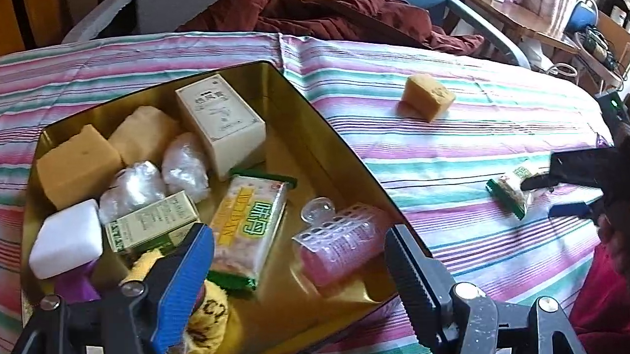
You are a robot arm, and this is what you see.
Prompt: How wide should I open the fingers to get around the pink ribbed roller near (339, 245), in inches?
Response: My estimate is 2.2 in.

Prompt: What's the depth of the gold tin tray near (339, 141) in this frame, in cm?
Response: 25.3 cm from the camera.

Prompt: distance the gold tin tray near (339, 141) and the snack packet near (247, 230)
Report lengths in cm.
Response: About 10.4 cm, straight-line.

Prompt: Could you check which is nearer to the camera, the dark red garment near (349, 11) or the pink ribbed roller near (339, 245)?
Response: Going with the pink ribbed roller.

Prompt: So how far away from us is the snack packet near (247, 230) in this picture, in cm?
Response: It's roughly 21.4 cm from the lens.

